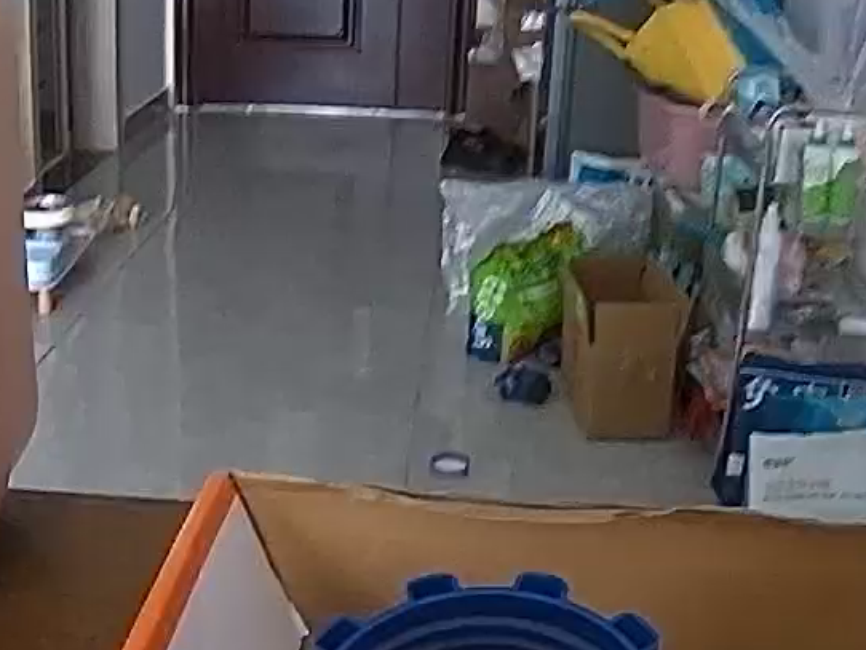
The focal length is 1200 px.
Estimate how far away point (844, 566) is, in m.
0.389
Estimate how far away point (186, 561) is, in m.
0.332
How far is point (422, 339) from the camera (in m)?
2.636
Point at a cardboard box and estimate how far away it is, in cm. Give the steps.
Location: (625, 312)
Opposite edges: (563, 346), (681, 351)
Span in pixels = √((681 − 563)² + (351 − 346)²) = 118 px
Actual span ≈ 22.2 cm
Distance = focal length × actual span ÷ span in pixels = 1200 × 22.2 ÷ 118 = 225.8 cm
